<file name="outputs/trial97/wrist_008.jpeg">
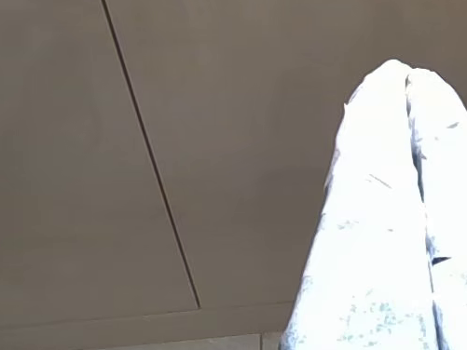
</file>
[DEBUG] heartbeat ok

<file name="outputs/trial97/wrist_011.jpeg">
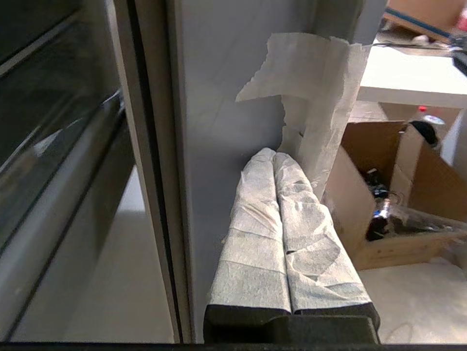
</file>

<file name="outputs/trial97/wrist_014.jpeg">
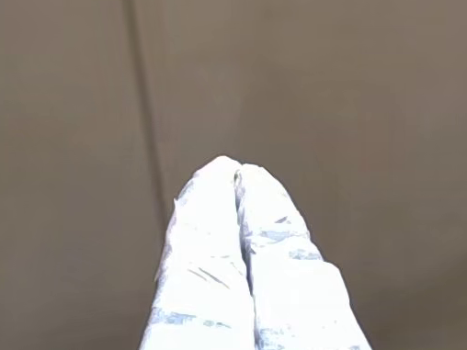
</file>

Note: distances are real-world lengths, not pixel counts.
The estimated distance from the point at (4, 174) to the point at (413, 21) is 40.5 cm.
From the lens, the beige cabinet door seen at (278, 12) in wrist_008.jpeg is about 73.4 cm away.
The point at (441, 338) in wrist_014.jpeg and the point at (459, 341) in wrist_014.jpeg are 3.5 cm apart.
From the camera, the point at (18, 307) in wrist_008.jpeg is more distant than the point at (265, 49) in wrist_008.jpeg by 44.6 cm.
